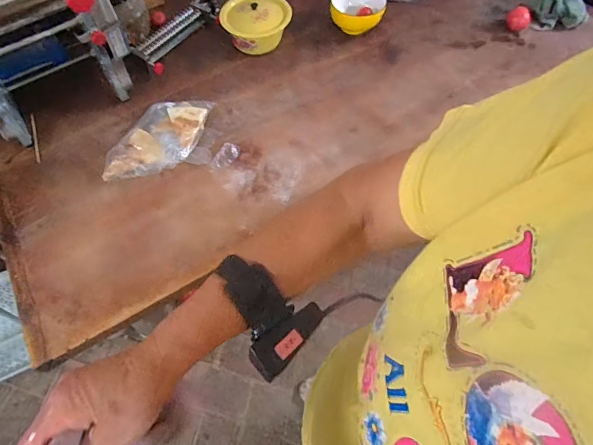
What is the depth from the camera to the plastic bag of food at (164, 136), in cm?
89.0
